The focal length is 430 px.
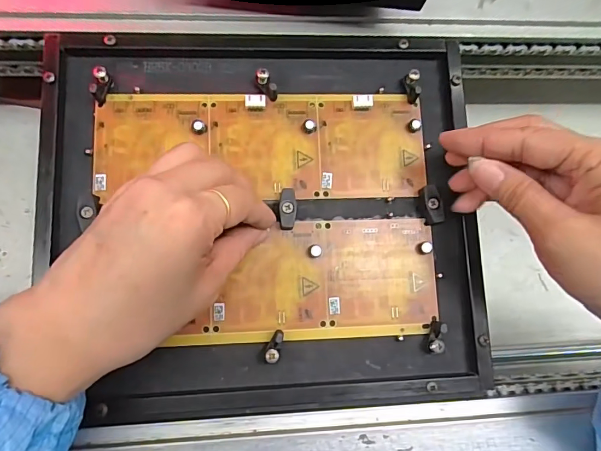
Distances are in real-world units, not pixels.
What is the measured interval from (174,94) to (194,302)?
5.72 inches

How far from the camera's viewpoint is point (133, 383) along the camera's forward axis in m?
0.245

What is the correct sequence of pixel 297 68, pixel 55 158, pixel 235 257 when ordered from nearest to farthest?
pixel 235 257
pixel 55 158
pixel 297 68

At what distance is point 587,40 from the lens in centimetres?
31.1

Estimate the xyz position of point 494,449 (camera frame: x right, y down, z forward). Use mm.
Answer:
(116, 133, 254)

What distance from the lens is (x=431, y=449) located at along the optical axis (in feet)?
0.826

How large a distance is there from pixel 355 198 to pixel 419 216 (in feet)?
0.145

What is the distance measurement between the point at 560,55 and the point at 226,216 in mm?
282

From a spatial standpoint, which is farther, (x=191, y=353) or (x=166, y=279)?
(x=191, y=353)

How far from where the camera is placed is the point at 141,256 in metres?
0.179

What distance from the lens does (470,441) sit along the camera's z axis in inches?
10.03

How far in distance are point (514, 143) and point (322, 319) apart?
0.147 metres

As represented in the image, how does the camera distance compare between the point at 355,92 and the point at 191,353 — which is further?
the point at 355,92

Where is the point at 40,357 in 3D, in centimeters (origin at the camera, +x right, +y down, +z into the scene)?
(-10.6, 5.4, 17.4)

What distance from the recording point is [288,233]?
27.0 cm

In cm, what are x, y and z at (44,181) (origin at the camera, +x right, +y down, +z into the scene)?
(-15.3, -2.6, 25.5)

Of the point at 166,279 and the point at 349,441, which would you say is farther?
the point at 349,441

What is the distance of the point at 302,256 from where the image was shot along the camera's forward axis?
0.886ft

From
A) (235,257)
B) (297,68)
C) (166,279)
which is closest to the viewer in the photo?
(166,279)

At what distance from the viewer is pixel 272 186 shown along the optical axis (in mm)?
275

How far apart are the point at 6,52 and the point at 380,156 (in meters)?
0.256

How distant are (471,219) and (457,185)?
3.3cm

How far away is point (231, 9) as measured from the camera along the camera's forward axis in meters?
0.288
